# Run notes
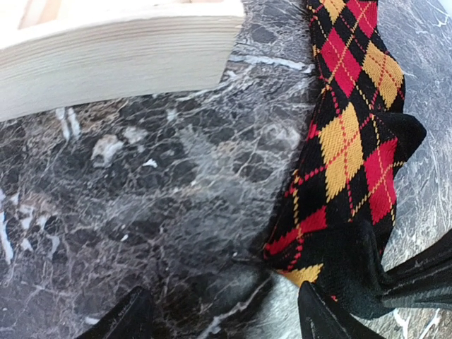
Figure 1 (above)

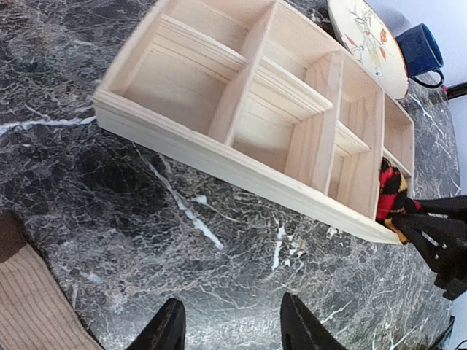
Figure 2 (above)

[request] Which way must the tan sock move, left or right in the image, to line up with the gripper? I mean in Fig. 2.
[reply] Right
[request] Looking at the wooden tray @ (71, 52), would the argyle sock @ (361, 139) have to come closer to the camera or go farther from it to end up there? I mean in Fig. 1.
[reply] Closer
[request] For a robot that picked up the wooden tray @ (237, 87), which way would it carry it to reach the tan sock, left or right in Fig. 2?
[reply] Left
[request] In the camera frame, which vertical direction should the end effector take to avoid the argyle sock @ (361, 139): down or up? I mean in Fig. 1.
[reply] Down
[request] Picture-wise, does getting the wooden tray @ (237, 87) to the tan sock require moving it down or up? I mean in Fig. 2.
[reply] Down
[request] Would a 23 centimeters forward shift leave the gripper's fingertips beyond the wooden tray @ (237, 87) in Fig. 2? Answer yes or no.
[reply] Yes
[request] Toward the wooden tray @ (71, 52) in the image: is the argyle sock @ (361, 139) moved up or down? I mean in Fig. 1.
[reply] Up
